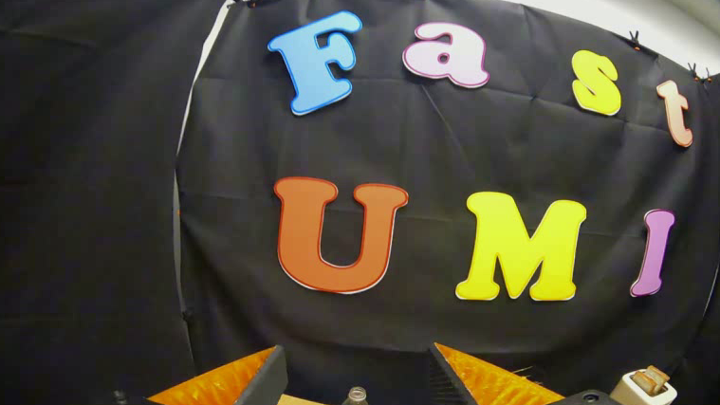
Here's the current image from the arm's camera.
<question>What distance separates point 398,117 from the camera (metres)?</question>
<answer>Roughly 0.704 m.</answer>
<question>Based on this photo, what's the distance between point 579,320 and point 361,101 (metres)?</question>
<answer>About 0.863 m, straight-line.</answer>
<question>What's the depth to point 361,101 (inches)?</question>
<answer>Looks like 28.6 in.</answer>
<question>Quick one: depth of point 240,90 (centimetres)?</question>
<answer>Looks like 75.5 cm.</answer>
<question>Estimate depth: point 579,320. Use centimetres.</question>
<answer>58.1 cm, roughly.</answer>
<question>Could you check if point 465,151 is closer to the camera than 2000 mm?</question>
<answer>Yep</answer>
